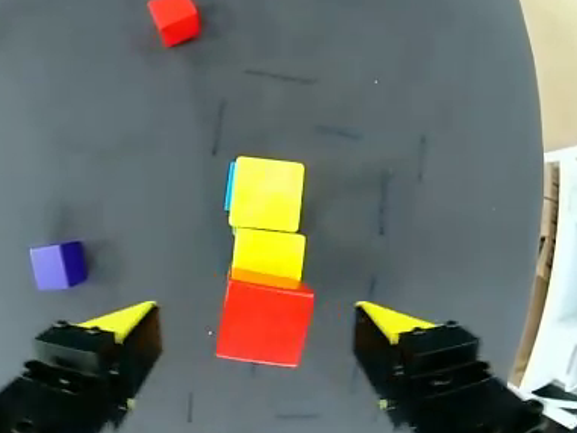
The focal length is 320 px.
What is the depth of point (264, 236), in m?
0.135
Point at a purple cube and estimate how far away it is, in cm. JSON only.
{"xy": [58, 264], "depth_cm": 17.8}
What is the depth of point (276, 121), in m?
0.229
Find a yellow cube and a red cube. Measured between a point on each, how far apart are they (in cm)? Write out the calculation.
Yellow cube: pixel (267, 190), depth ≈ 13.6 cm
Red cube: pixel (173, 8), depth ≈ 19.7 cm
Difference across the image ≈ 15.0 cm
Depth difference = 19.7 - 13.6 = 6.1 cm
Straight-line distance = √(difference across the image² + depth difference²) = √(15.0² + 6.1²) = 16.2 cm
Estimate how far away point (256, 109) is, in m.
0.228
